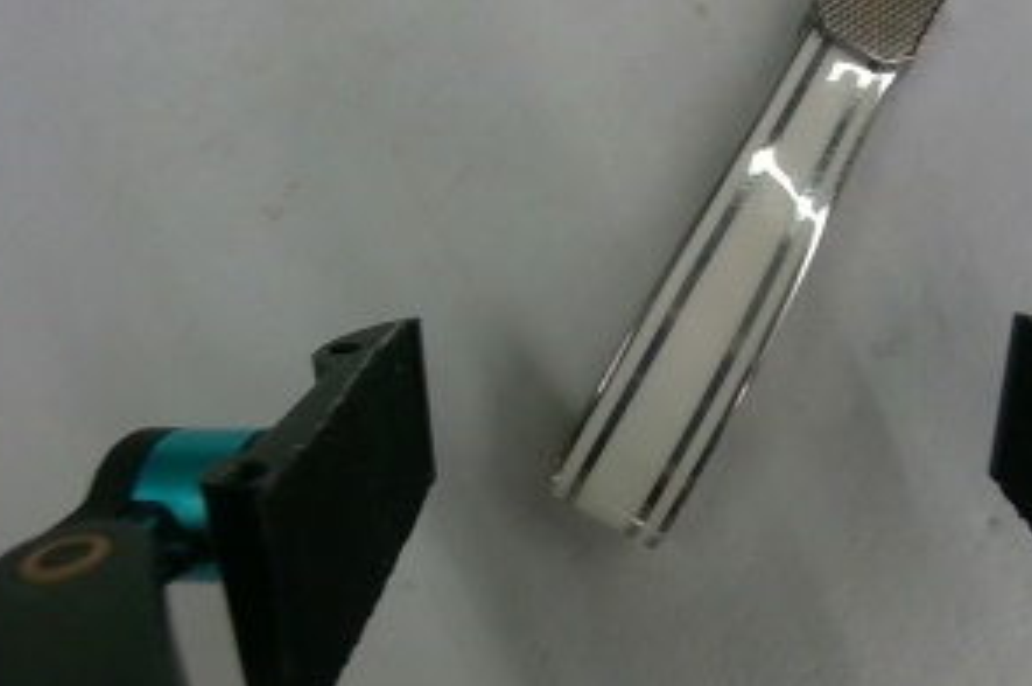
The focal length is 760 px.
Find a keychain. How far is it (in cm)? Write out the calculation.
Pixel: (673, 390)
Edges: (723, 187), (818, 238)
Apparent size = √((818 − 723)² + (238 − 187)²) = 108 px
Actual size ≈ 1.6 cm
Depth = focal length × actual size / apparent size = 760 × 1.6 / 108 = 11.3 cm
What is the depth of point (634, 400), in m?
0.108
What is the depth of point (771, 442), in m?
0.113
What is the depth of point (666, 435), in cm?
10.7
